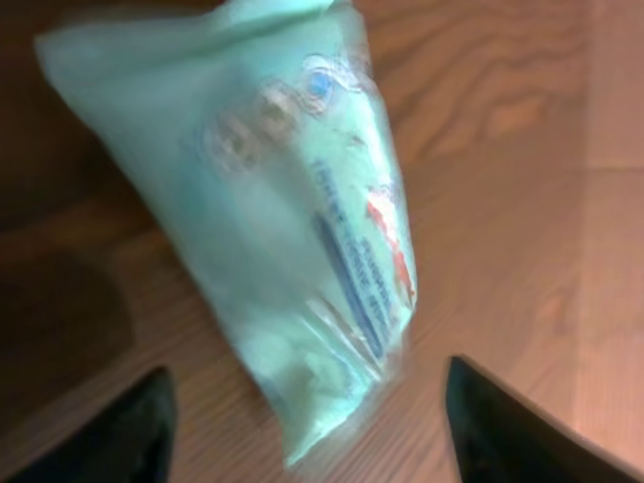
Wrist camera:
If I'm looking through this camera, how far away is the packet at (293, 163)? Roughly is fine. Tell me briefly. Its depth is about 10 cm.
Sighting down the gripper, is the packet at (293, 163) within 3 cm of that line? No.
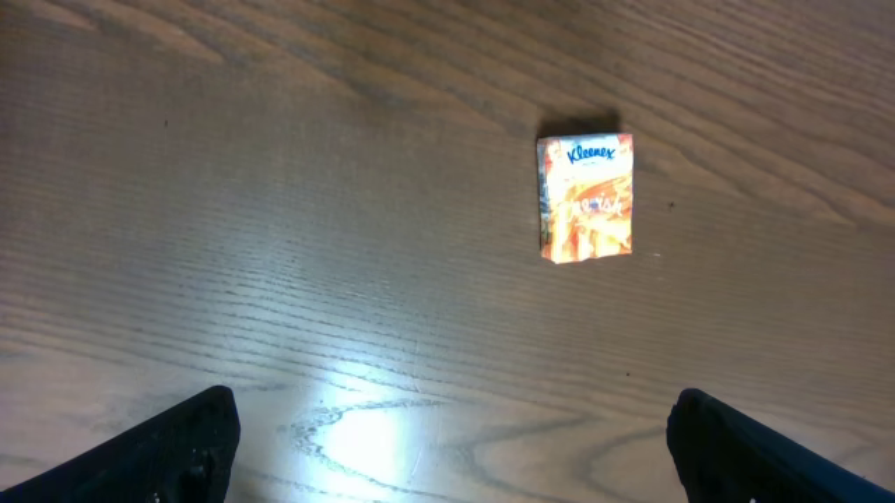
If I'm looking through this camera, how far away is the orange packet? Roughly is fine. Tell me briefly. Its depth is about 26 cm.
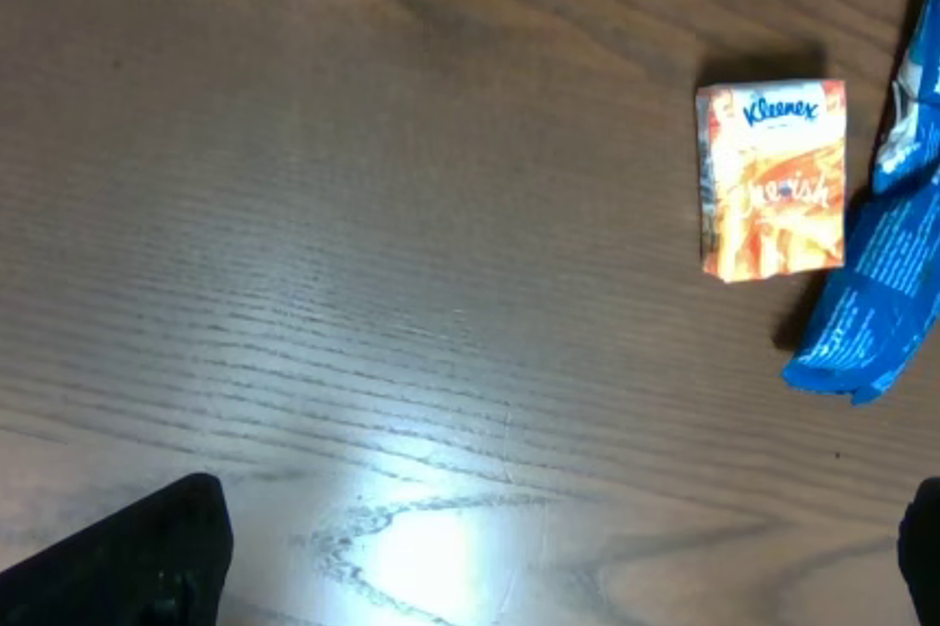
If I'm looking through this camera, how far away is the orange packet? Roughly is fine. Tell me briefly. Its depth is about 26 cm.
